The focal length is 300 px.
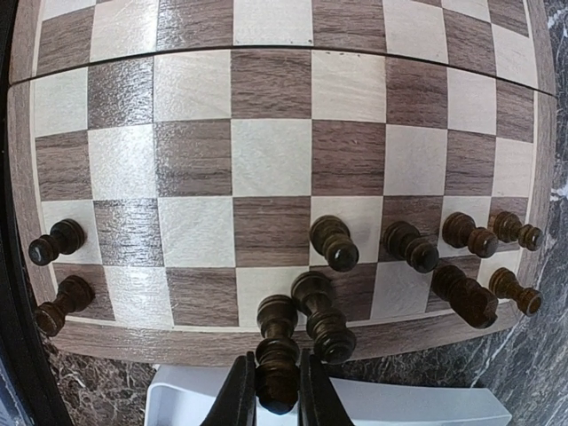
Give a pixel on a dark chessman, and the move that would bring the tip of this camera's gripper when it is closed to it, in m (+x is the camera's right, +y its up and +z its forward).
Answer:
[277, 351], offset (0.000, 0.009, -0.004)

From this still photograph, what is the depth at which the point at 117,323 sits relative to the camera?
0.13m

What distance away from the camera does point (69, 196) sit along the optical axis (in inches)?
4.41

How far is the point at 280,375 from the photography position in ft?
0.26

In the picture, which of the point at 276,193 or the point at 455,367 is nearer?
the point at 276,193

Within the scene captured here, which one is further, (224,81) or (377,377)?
(377,377)

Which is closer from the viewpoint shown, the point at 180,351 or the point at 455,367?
the point at 180,351

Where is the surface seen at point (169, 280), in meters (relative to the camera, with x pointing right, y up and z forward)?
(-0.046, -0.029, 0.124)

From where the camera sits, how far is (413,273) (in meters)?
0.13

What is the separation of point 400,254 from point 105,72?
142 mm

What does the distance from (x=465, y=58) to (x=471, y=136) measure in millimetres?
37

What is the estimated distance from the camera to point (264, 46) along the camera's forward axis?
104 millimetres

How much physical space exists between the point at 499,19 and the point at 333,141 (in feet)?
0.38

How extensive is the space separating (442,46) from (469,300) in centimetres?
10.9

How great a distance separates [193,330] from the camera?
0.13m

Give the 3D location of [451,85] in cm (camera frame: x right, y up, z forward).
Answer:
(7.7, 5.6, 11.0)

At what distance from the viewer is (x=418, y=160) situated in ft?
0.38

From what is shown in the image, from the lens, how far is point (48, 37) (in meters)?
0.09
